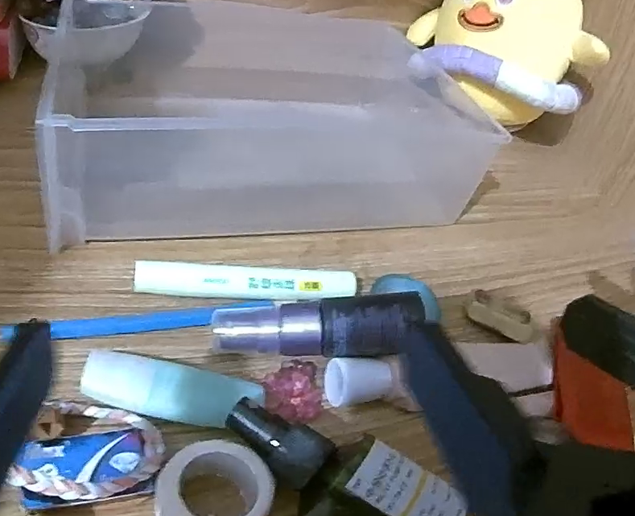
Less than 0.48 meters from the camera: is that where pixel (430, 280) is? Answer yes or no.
Yes
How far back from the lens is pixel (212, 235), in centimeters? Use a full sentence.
Pixel (212, 235) is at a depth of 25.8 centimeters.
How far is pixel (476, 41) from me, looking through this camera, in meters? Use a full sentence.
Measured from the camera, pixel (476, 41) is 0.395 meters away.
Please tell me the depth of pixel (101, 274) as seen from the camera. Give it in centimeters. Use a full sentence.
Pixel (101, 274) is at a depth of 22.2 centimeters.
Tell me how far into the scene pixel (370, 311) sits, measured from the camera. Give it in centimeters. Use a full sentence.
The camera is separated from pixel (370, 311) by 20.4 centimeters.
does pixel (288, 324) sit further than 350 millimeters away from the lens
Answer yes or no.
No
